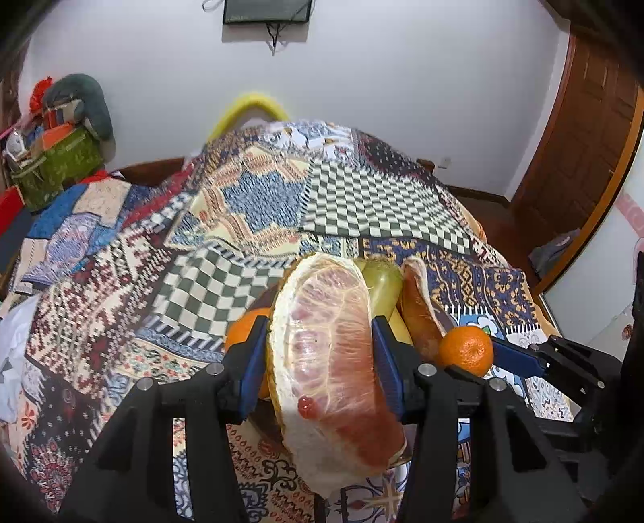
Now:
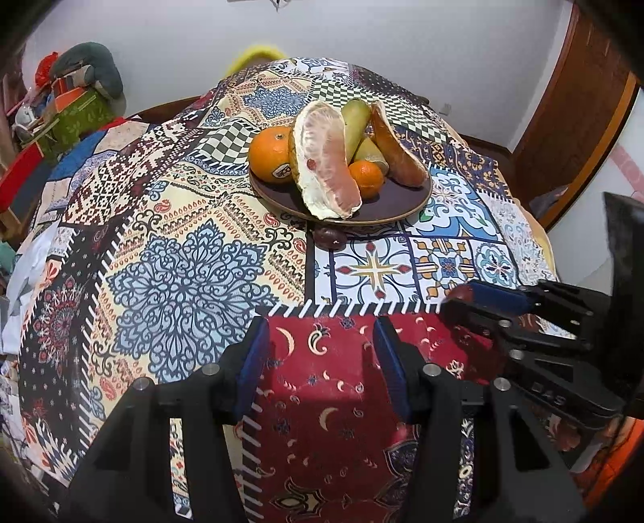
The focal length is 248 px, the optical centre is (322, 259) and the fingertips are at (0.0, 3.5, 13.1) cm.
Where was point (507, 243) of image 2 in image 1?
[529, 393]
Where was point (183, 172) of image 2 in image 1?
[145, 361]
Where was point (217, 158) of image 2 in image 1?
[188, 325]
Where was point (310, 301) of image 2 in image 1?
out of view
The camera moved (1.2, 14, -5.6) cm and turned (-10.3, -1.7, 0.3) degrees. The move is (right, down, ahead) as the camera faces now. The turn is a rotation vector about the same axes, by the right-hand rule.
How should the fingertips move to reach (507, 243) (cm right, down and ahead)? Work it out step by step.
Same point in image 1: (529, 393)
Lens distortion: too large to triangulate
Estimated depth ~ 23.8 cm
Right of the camera ~ 22.3 cm
Down from the camera ~ -2.0 cm
From the fingertips = (right, down, depth) - fingertips = (22.3, -2.0, 23.8) - (0.0, 3.5, 13.1) = (22.3, -5.5, 10.7) cm
Would the fingertips close on that exact spot? no
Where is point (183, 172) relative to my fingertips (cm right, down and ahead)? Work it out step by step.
Same point in image 1: (145, 361)
Lens distortion: too large to triangulate
Estimated depth ~ 21.3 cm
Right of the camera ~ -14.2 cm
Down from the camera ~ -8.9 cm
From the fingertips = (right, down, depth) - fingertips = (-14.2, -8.9, 21.3) - (0.0, 3.5, 13.1) = (-14.2, -12.4, 8.2) cm
Would the fingertips close on that exact spot? no
